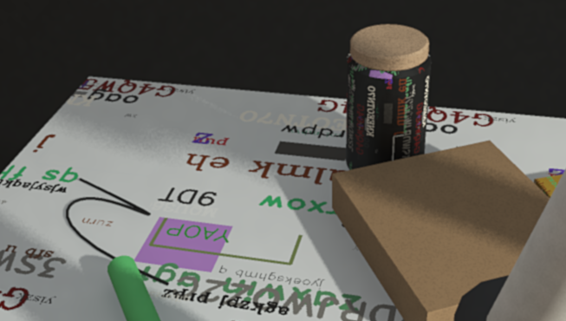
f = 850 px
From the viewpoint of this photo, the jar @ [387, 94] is 0.780 m away.
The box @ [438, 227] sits 0.717 m from the camera.
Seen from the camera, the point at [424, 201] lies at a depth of 0.748 m.
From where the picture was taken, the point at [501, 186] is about 0.763 m away.
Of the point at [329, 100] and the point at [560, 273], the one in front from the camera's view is the point at [560, 273].
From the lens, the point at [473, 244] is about 0.697 m away.
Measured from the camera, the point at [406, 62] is 0.767 m away.
